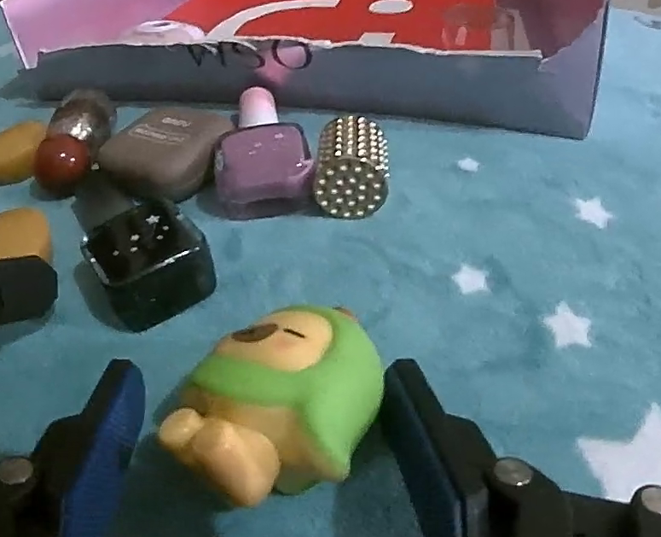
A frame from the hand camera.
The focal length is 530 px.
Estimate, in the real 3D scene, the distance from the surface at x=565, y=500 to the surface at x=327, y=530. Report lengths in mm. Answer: 55 millimeters
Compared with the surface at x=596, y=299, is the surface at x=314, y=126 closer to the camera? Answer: nope
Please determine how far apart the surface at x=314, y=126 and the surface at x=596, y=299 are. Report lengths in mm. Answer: 140 millimeters
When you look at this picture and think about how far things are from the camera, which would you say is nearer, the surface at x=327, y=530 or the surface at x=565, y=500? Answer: the surface at x=565, y=500
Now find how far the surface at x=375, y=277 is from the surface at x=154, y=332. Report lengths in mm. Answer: 69 millimeters
